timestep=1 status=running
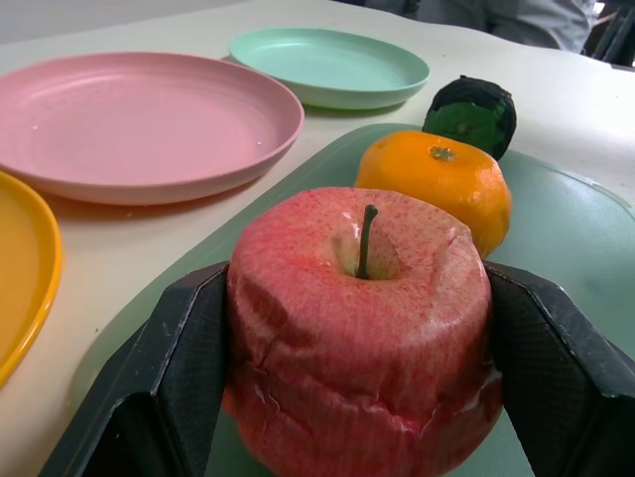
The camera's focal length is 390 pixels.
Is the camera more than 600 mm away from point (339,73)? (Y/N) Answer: N
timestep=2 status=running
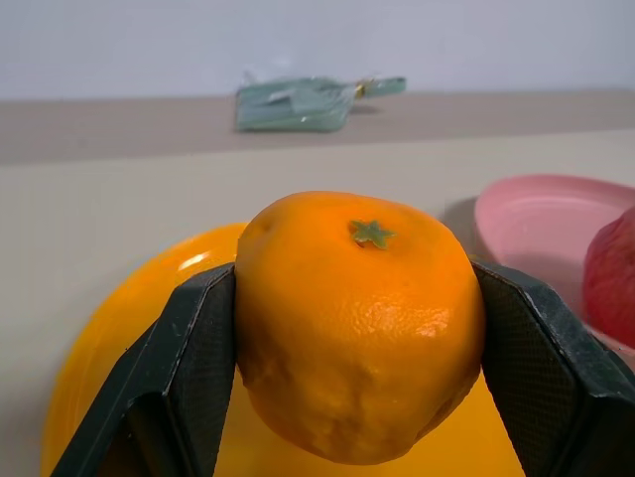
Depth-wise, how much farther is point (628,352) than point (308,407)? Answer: 95 mm
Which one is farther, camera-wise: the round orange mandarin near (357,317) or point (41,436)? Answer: point (41,436)
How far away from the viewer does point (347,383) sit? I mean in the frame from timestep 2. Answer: 72 mm
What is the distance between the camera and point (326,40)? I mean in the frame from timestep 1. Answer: 461 mm
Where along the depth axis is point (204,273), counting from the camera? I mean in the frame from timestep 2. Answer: 85 mm
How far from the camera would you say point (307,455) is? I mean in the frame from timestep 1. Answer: 74 mm
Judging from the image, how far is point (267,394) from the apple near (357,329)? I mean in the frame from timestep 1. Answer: 23 mm
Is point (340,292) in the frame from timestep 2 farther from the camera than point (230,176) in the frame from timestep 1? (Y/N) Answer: N
